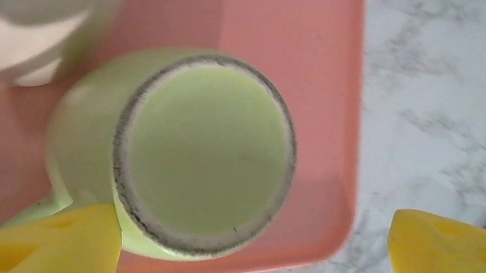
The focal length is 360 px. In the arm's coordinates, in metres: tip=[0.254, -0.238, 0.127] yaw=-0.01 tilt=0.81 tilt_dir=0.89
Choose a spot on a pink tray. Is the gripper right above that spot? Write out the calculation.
Pink tray: pixel (309, 33)
Where the gripper would land: (140, 184)
Error right in the image: about 0.113 m
Error up in the image: about 0.100 m
Image right, in the arm's axes = (cos(yaw), sin(yaw)) = (cos(-0.01), sin(-0.01)) = (1.000, -0.010)
Image up, in the arm's axes = (-sin(yaw), cos(yaw)) = (0.010, 1.000)
Move = error right * image right + error up * image up = 0.113 * (1.000, -0.010) + 0.100 * (0.010, 1.000) = (0.114, 0.099) m
Goal = tip + move = (0.254, -0.238) + (0.114, 0.099) = (0.368, -0.139) m
Length of the move = sqrt(0.114^2 + 0.099^2) = 0.151 m
Lined up (within 0.02 m)? 0.151 >= 0.02, so no
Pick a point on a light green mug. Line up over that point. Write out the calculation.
Light green mug: pixel (202, 153)
Where the gripper would land: (140, 184)
Error right in the image: about -0.011 m, ignoring height (the point only appears right of the landing spot because of the viewpoint)
Error up in the image: about 0.019 m
Image right, in the arm's axes = (cos(yaw), sin(yaw)) = (cos(-0.01), sin(-0.01)) = (1.000, -0.010)
Image up, in the arm's axes = (-sin(yaw), cos(yaw)) = (0.010, 1.000)
Move = error right * image right + error up * image up = -0.011 * (1.000, -0.010) + 0.019 * (0.010, 1.000) = (-0.011, 0.019) m
Goal = tip + move = (0.254, -0.238) + (-0.011, 0.019) = (0.243, -0.219) m
Length of the move = sqrt((-0.011)^2 + 0.019^2) = 0.022 m
Lined up already (within 0.02 m)? 0.022 >= 0.02, so no
